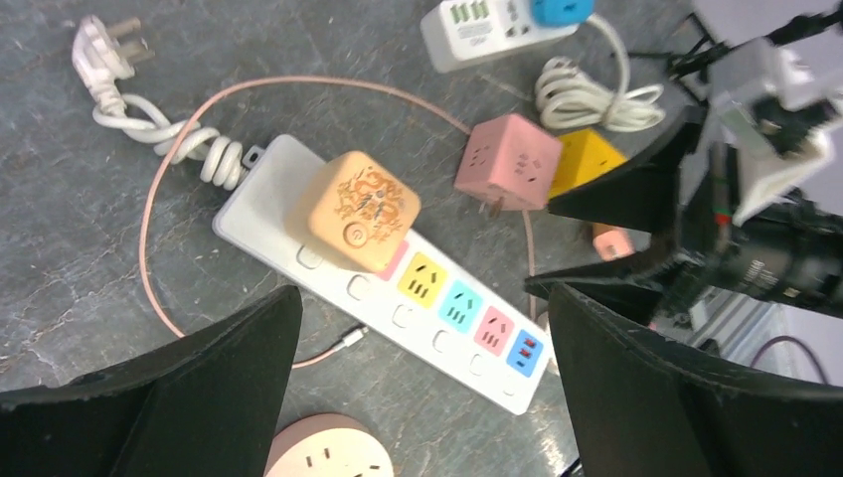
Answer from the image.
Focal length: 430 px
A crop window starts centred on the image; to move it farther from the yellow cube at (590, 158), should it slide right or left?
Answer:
left
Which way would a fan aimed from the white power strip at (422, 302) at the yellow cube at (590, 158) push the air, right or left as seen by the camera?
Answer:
right
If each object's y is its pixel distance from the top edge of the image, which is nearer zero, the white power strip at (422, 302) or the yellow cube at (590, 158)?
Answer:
the yellow cube
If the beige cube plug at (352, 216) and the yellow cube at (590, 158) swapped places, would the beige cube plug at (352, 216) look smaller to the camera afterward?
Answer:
yes
